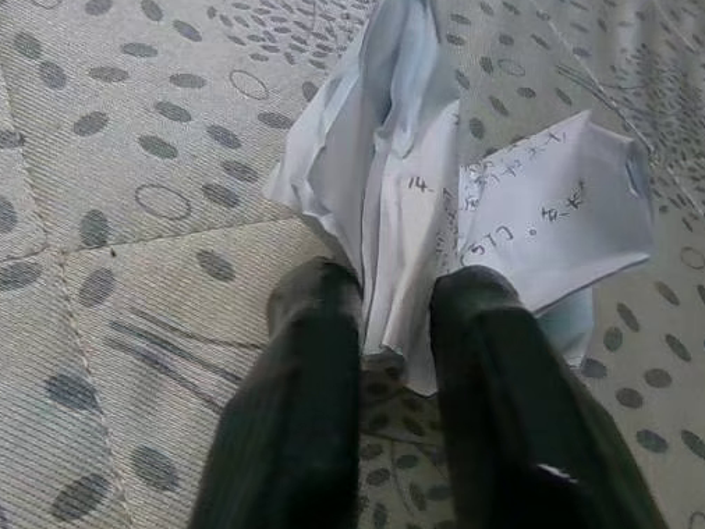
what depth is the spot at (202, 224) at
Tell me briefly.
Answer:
4.6 inches, roughly.
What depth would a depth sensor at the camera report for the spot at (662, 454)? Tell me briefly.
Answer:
Close to 5.2 inches.
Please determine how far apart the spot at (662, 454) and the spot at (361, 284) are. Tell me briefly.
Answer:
About 3.4 inches apart.
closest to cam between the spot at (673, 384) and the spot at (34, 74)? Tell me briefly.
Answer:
Should be the spot at (34, 74).
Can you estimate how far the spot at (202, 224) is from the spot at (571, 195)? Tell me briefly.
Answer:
~3.1 inches
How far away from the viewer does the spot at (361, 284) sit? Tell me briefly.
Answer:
Its depth is about 4.2 inches.
